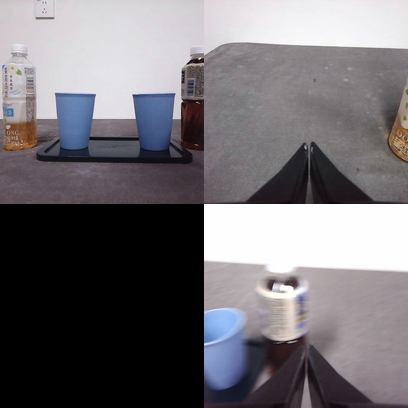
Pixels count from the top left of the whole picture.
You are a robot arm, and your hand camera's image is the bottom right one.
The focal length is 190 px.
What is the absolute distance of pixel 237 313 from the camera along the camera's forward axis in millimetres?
292

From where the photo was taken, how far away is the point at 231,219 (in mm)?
670

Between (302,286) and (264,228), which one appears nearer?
(302,286)

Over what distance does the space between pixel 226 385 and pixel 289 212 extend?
54.8 centimetres

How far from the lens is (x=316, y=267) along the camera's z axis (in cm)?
72.4

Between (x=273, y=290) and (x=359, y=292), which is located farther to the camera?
(x=359, y=292)

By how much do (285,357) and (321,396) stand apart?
0.680 feet

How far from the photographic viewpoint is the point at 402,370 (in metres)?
0.339

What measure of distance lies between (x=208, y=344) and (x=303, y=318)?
0.123 metres

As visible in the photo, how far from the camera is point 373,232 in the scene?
62.9 cm

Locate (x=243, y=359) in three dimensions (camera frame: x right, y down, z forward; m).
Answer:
(-0.100, 0.084, 0.306)

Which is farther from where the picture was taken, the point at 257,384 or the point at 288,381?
the point at 257,384

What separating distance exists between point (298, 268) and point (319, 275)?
10.0 centimetres

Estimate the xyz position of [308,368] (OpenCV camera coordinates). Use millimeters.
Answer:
(2, 36, 111)

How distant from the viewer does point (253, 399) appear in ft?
0.225

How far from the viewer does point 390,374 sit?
0.331 metres

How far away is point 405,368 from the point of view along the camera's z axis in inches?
13.45

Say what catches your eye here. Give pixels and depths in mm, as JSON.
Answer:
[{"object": "blue cup", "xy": [212, 344], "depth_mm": 243}, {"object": "dark bottle", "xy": [283, 314], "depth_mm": 235}]
